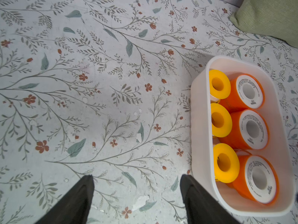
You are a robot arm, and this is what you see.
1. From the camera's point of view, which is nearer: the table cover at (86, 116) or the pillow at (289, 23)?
The table cover.
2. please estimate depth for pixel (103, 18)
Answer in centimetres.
Approx. 26.1 centimetres.
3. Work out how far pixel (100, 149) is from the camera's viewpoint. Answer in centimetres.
Approx. 20.4 centimetres.
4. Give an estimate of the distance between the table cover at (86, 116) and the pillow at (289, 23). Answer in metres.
Approx. 0.525 metres.
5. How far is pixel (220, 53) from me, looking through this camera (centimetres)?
Approx. 33.4 centimetres.
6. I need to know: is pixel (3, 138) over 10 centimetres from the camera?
Yep.
